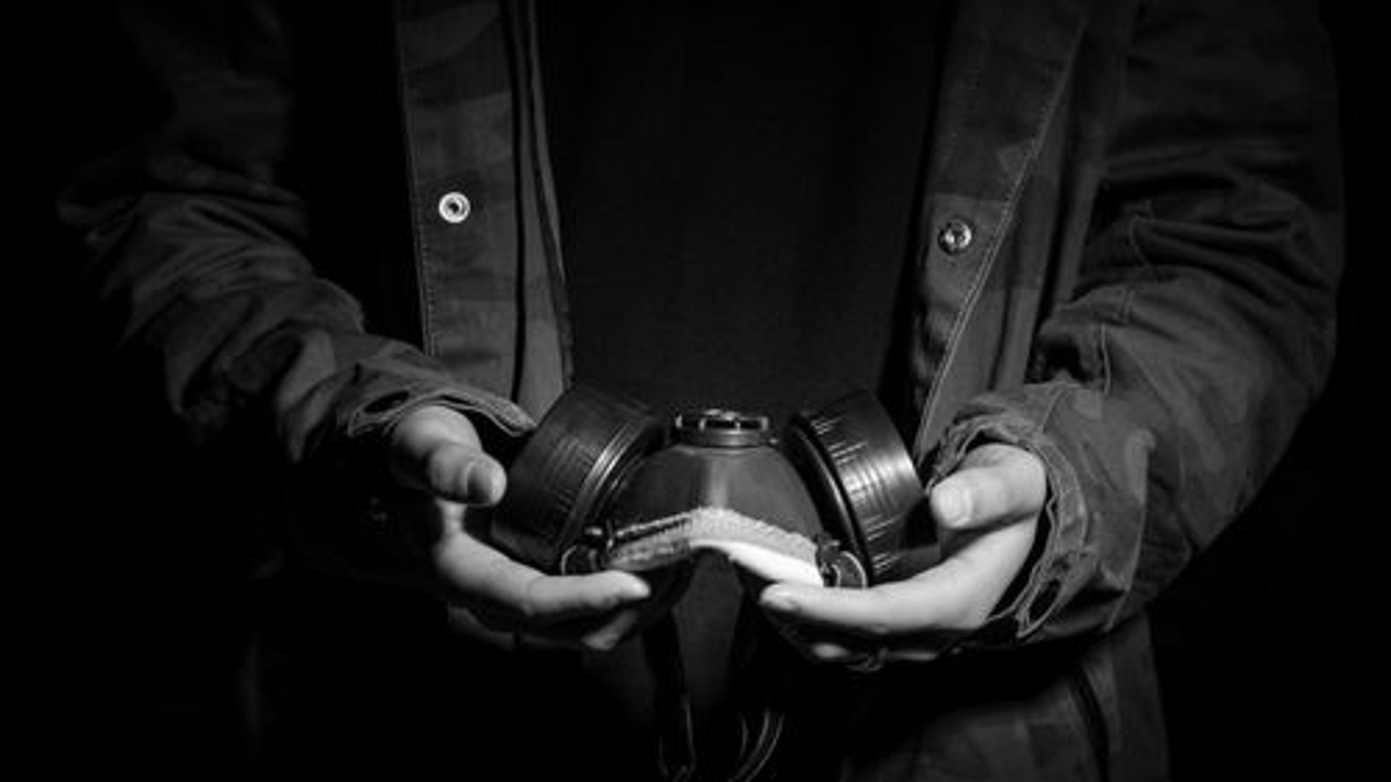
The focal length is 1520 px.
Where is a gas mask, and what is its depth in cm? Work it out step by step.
Pixel: (716, 493)
Edge pixels: (510, 482), (922, 499)
Apparent span = √((922 − 510)² + (499 − 482)²) = 412 px
Physical span ≈ 19.0 cm
Depth = focal length × physical span / apparent span = 1520 × 19.0 / 412 = 70.1 cm
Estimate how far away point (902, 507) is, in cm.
69.8
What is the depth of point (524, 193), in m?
0.806
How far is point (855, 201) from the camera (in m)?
0.876
